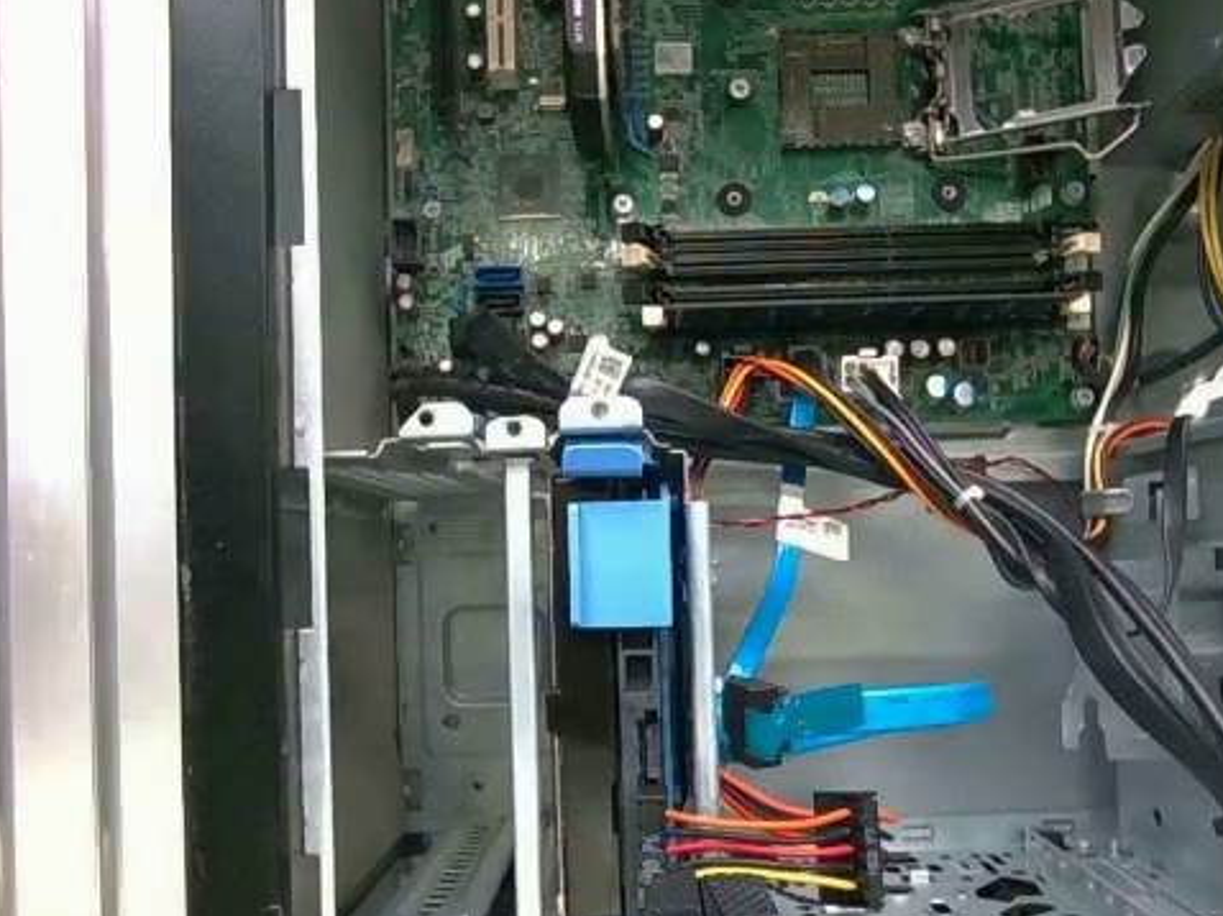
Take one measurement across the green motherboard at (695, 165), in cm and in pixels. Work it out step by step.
Real size ≈ 24.1 cm
Edge pixels: (392, 165), (1086, 165)
Apparent size = 1086 - 392 = 694 px
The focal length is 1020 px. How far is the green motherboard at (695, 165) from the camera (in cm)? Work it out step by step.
Depth = focal length · real size / apparent size = 1020 · 24.1 / 694 = 35.4 cm
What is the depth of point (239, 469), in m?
0.195
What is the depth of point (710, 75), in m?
0.356
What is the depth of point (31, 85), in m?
0.377
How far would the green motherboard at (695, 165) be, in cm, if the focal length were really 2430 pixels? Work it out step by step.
Depth = focal length · real size / apparent size = 2430 · 24.1 / 694 = 84.4 cm
